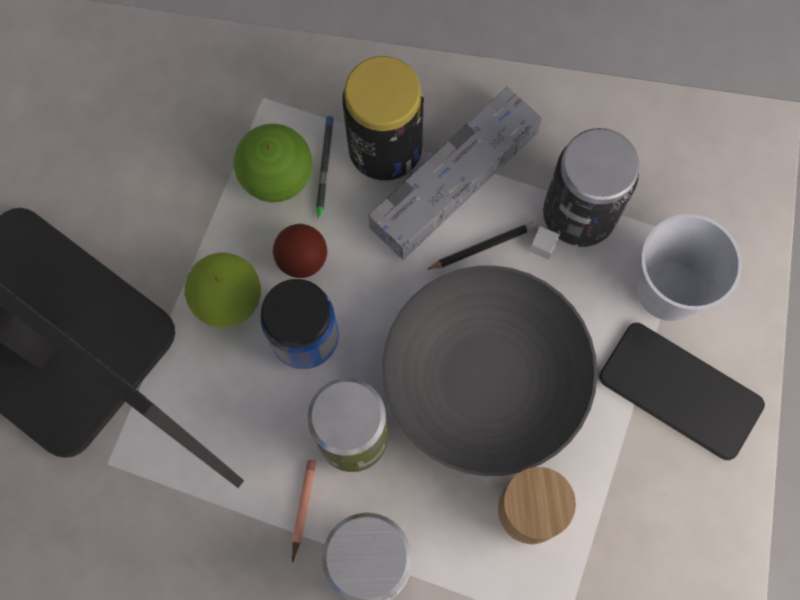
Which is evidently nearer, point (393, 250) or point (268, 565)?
point (268, 565)

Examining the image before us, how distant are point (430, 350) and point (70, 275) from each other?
0.358m

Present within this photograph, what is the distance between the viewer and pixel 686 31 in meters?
1.936

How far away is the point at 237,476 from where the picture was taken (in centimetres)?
88.0

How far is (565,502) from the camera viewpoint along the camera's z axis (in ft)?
3.218

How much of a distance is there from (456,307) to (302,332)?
167mm

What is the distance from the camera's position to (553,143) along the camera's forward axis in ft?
3.773

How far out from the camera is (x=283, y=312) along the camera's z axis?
1006 millimetres

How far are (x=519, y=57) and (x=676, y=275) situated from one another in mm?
907

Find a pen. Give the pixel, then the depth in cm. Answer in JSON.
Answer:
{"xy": [303, 506], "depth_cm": 104.4}

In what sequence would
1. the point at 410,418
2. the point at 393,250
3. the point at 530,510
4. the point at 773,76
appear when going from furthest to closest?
the point at 773,76, the point at 393,250, the point at 410,418, the point at 530,510

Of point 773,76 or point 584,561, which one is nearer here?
point 584,561

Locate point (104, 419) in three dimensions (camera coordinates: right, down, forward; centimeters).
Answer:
(-27.8, 11.2, 106.6)

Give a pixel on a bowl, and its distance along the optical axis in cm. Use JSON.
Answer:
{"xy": [489, 370], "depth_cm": 108.3}

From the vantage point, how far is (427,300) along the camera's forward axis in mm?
1073

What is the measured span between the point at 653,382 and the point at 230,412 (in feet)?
1.320

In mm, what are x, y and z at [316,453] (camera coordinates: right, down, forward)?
(-79, 144, 1066)

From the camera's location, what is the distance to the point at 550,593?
3.381 ft

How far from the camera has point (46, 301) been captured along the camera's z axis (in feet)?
3.600
